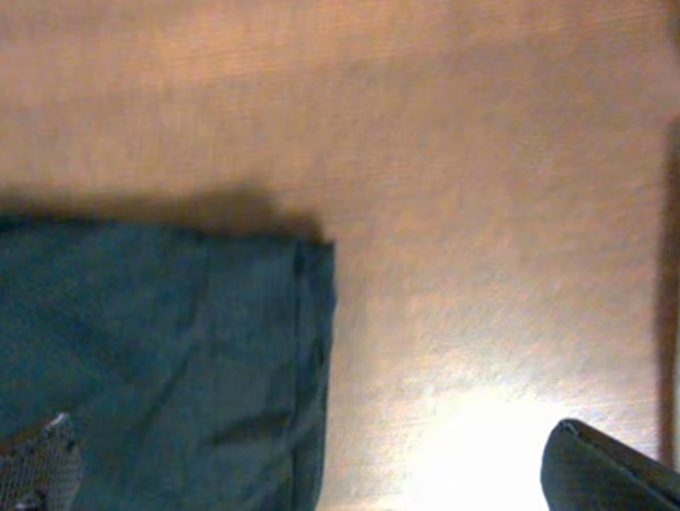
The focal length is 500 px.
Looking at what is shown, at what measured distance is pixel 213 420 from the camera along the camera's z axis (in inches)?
10.78

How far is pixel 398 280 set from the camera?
0.923 feet

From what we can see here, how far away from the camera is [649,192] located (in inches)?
11.40

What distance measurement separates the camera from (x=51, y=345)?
10.56 inches

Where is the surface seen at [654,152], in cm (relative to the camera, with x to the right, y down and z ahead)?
(17.5, -5.8, 28.9)

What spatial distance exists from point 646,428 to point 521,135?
7.15 inches

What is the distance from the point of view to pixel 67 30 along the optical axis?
265 millimetres

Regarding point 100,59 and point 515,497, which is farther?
point 515,497

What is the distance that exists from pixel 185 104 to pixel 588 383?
10.81 inches

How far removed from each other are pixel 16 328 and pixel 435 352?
23.5 centimetres

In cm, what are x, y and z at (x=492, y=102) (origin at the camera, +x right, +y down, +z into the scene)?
(8.4, -8.4, 28.2)

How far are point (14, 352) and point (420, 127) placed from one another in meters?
0.259

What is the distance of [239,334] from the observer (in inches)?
10.70

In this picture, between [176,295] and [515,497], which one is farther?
[515,497]

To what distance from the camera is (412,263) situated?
28.2 cm

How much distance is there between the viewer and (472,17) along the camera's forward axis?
0.280m

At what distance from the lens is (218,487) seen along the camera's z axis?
275 millimetres

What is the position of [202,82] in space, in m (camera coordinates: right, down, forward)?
(-0.076, -0.095, 0.271)

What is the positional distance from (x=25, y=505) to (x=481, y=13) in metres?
0.297

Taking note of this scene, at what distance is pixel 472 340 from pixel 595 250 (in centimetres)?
8.6
